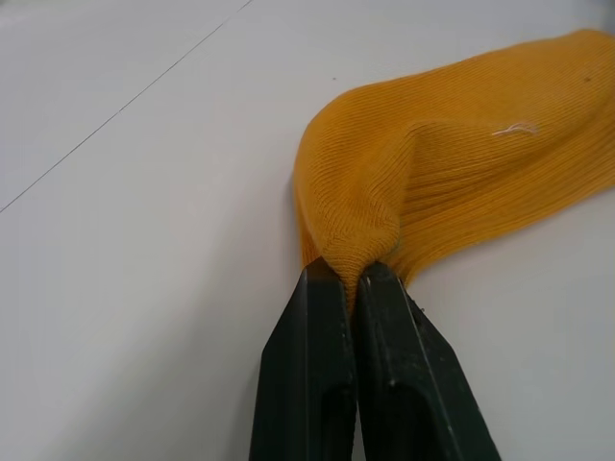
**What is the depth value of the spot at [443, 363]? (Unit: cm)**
approx. 6.1 centimeters

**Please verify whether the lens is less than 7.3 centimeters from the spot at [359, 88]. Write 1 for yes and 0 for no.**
0

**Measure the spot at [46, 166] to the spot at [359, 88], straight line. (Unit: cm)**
approx. 12.0 centimeters

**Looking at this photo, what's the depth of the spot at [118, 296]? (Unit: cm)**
approx. 10.6 centimeters

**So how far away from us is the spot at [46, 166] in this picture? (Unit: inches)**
approx. 5.6 inches

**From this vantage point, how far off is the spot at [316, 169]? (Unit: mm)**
approx. 107 millimeters

